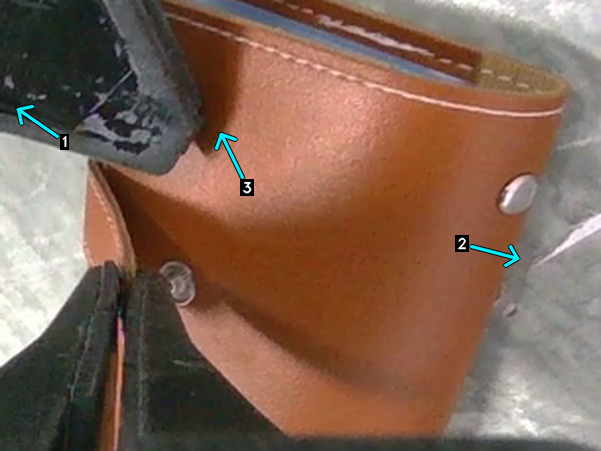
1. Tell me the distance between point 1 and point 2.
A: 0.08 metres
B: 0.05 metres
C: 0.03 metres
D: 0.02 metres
A
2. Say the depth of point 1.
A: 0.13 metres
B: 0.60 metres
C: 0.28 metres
A
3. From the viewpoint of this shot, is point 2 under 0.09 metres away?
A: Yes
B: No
B
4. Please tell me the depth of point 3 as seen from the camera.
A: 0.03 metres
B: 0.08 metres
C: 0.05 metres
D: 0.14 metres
D
